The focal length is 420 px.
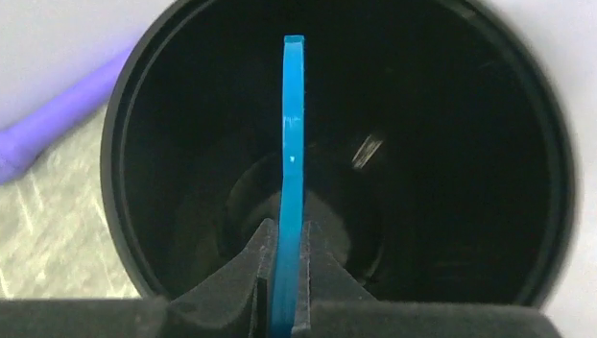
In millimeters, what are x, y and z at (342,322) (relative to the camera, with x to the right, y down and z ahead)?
(4, 14, 37)

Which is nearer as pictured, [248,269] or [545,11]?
[248,269]

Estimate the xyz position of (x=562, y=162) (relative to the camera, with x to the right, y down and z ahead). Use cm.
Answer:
(14.4, -0.3, 22.2)

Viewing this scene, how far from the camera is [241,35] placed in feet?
0.89

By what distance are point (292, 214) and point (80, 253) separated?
0.40 metres

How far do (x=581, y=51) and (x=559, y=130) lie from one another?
0.146 feet

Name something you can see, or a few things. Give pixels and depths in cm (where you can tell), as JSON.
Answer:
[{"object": "thin blue blade", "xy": [292, 139]}, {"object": "black bin", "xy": [180, 120], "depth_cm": 26.6}]

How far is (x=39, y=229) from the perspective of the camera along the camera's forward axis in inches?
17.54

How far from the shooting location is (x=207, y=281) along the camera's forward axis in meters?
0.09

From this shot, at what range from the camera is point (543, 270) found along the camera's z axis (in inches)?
8.23

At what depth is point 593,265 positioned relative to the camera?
328 mm

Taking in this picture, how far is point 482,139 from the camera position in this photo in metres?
0.27

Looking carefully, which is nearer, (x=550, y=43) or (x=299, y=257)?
(x=299, y=257)

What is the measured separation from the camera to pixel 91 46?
448 mm

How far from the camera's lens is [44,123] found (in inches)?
17.59

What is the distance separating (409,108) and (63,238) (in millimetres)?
378

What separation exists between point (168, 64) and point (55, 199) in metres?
0.30

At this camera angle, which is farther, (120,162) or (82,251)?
(82,251)
